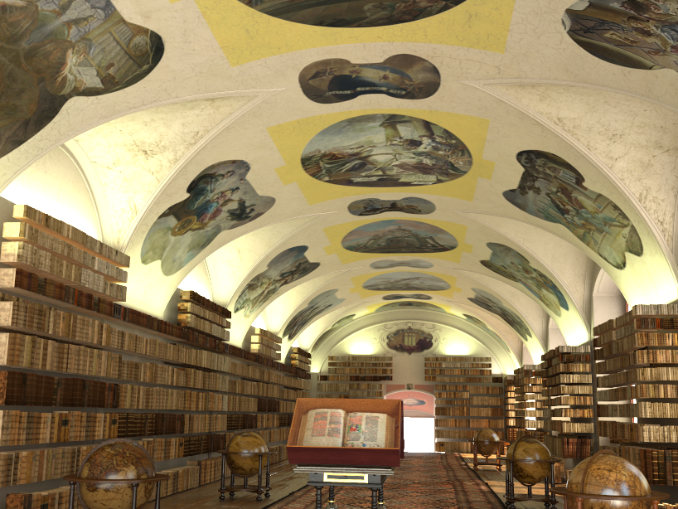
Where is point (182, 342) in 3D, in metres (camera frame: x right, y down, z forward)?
(-4.01, 2.27, 18.72)

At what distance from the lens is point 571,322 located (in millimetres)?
22670

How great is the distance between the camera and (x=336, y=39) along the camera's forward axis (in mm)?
11484

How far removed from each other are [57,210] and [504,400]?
2940cm

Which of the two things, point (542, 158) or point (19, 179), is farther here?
point (542, 158)

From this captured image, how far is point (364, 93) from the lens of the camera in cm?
1338

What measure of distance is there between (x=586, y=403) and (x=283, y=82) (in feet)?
43.1

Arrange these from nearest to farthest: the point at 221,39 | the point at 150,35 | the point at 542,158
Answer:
the point at 150,35 < the point at 221,39 < the point at 542,158

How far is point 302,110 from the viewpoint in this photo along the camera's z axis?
546 inches

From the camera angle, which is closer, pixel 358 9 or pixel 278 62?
pixel 358 9

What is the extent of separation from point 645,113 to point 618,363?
5.05 m

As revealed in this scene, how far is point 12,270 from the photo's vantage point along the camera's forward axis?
10.7 metres

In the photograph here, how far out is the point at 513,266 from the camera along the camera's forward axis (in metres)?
23.4

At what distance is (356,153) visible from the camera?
1638 centimetres

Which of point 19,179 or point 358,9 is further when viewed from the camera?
point 19,179

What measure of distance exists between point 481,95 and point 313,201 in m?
7.21

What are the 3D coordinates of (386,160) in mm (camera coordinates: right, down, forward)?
(1081, -2137, 16847)

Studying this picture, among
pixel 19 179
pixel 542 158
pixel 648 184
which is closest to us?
pixel 19 179

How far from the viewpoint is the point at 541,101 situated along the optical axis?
495 inches

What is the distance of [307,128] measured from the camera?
14715mm

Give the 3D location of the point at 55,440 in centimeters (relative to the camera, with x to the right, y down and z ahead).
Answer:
(-453, 297, 1156)

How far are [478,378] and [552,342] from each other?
9.43 meters

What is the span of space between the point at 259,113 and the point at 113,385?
228 inches
